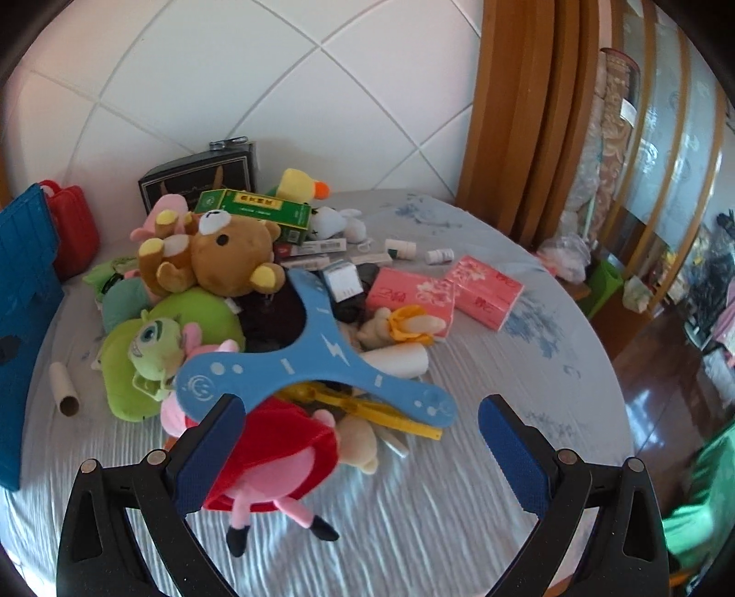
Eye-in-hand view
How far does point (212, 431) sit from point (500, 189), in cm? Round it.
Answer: I'd say 95 centimetres.
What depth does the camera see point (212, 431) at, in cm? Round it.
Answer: Close to 8 centimetres.
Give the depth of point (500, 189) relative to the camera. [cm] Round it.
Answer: 77 centimetres, roughly.
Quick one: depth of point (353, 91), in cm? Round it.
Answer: Roughly 57 centimetres from the viewpoint.
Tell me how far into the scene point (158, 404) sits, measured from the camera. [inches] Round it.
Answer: Looks like 10 inches.
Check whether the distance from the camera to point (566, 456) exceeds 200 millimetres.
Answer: nope
